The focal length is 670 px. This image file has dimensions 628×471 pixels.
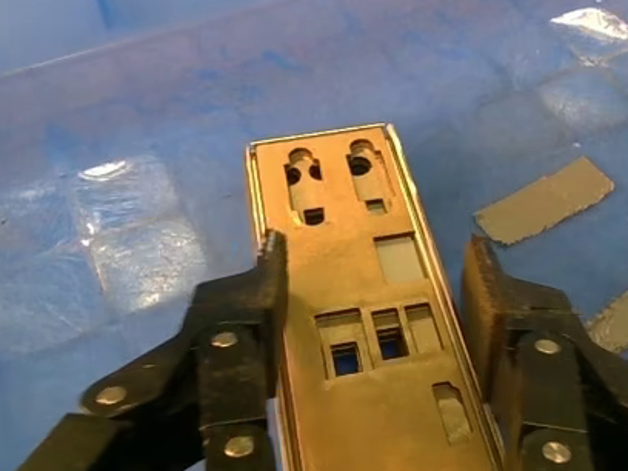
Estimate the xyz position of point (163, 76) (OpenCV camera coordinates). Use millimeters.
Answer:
(-58, -62, 266)

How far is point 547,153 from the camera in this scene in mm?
227

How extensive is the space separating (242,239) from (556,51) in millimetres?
150

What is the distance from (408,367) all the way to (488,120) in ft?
0.40

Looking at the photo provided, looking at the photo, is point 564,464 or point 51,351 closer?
point 564,464

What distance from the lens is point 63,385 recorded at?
0.597ft

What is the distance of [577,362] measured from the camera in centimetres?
11.8

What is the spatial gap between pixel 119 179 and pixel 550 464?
180 mm

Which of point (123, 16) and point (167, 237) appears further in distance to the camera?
point (123, 16)

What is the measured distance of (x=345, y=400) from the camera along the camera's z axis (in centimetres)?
14.4

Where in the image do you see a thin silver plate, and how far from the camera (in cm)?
[370,334], 15.4 cm

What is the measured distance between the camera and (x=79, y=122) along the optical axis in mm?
251

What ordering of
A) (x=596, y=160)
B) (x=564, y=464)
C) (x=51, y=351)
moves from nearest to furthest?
(x=564, y=464) → (x=51, y=351) → (x=596, y=160)

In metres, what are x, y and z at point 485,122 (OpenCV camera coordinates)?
(0.062, -0.041, 0.239)

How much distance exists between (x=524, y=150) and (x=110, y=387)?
0.552ft

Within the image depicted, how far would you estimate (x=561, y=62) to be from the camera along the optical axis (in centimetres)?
25.8

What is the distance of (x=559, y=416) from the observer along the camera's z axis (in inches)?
3.85

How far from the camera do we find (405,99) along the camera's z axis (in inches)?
9.81
